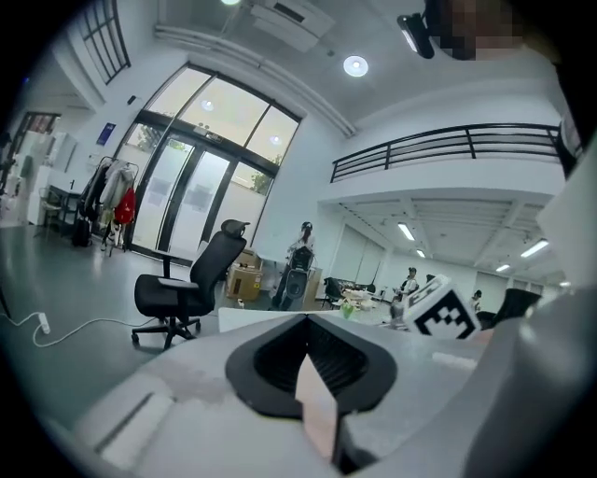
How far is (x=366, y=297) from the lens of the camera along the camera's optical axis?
4.462 meters

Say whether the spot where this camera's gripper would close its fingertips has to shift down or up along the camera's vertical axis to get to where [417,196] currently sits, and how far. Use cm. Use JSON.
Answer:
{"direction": "up", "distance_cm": 76.8}

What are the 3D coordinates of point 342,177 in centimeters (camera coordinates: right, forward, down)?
(97.6, 314.3, -156.2)

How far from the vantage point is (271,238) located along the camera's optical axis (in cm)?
295.2

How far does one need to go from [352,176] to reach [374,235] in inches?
109.02

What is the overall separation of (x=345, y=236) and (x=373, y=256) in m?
1.914

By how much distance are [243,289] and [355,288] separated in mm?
3942

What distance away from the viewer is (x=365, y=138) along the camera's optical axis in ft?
9.345

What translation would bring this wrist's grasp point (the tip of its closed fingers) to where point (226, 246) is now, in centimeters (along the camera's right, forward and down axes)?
(-62.0, 94.3, -1.9)

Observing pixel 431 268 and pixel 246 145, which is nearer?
pixel 246 145

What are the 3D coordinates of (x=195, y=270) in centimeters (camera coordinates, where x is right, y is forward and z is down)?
(-92.4, 103.7, 23.9)

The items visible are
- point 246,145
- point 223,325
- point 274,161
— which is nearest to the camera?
point 223,325

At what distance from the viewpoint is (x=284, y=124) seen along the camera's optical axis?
2.895 meters

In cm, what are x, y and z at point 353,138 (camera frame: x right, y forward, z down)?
(139.0, 321.8, -285.2)

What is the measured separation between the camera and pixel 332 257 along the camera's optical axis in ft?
12.719

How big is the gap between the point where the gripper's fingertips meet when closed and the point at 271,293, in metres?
2.621

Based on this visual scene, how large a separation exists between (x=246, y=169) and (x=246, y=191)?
0.491 m

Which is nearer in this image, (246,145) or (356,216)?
(246,145)

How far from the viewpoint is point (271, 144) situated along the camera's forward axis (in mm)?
2822

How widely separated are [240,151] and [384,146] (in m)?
2.936

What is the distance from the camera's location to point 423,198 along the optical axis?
1968 millimetres

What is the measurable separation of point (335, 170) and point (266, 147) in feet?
5.902

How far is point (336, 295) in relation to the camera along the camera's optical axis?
10.915ft

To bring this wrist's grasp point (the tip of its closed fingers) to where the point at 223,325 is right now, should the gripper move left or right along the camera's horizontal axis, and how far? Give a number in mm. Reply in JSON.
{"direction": "left", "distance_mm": 251}

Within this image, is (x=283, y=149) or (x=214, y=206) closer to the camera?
(x=214, y=206)

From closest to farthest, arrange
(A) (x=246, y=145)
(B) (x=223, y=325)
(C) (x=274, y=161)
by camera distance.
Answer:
(B) (x=223, y=325)
(A) (x=246, y=145)
(C) (x=274, y=161)

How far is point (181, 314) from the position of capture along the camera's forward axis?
632 millimetres
